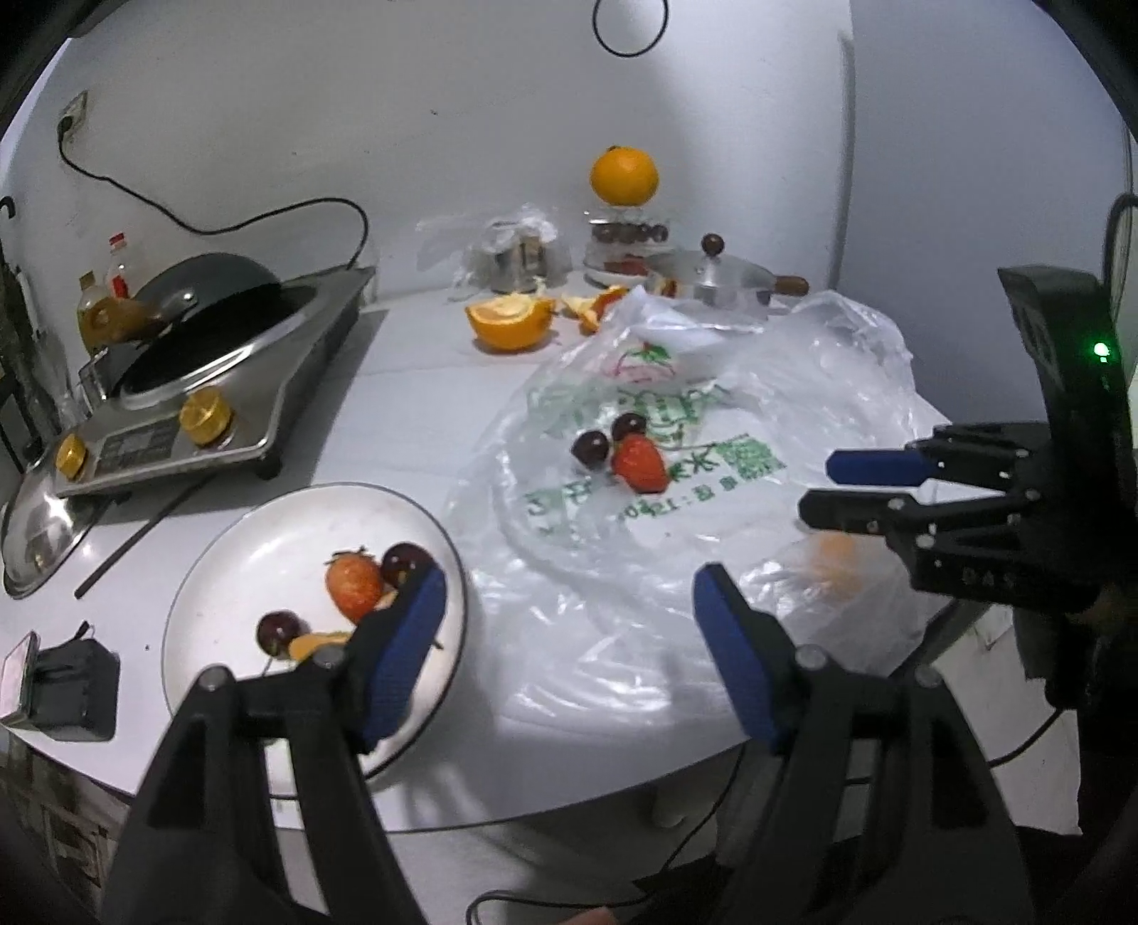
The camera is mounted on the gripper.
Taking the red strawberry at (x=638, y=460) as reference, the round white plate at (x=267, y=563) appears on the left side in the photo.
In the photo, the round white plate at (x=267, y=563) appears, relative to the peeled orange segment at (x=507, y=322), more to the left.
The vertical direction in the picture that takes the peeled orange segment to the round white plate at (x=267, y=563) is down.
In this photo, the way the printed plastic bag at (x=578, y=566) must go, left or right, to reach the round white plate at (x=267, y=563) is left.
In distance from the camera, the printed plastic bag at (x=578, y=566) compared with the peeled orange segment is closer.
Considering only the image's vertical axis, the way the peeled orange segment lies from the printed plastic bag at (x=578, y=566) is up.
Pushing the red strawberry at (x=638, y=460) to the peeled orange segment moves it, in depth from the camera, farther
